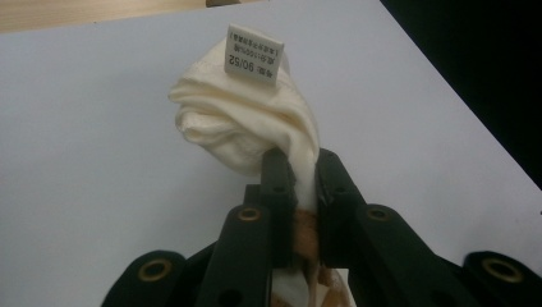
estimated depth of the spot at x=92, y=251 (centimeters) = 18
estimated depth of the garment at x=256, y=125 (centimeters) = 9
estimated depth of the small white size label at x=255, y=54 (centimeters) = 10
estimated depth of the spot at x=219, y=271 (centimeters) = 5
estimated depth of the spot at x=33, y=260 (centimeters) = 17
estimated depth of the spot at x=32, y=243 (centimeters) = 17
the spot at x=324, y=225-the spot at x=226, y=69 closer to camera = spot at x=324, y=225
depth to the spot at x=119, y=215 (centimeters) = 19
